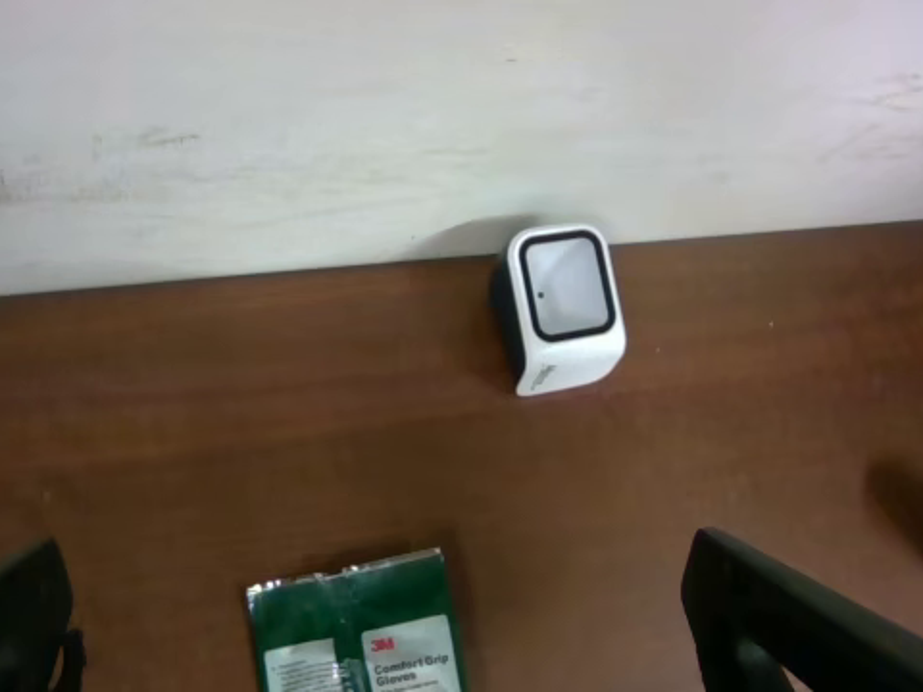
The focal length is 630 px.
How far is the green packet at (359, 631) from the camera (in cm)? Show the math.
Actual size ≈ 14.3 cm
Opposite edges: (254, 647), (455, 618)
Size in the image = √((455 − 254)² + (647 − 618)²) = 203 px
Distance = focal length × actual size / size in the image = 630 × 14.3 / 203 = 44.4 cm
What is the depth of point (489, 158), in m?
0.461
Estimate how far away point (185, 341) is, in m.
0.522
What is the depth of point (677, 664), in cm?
46.7
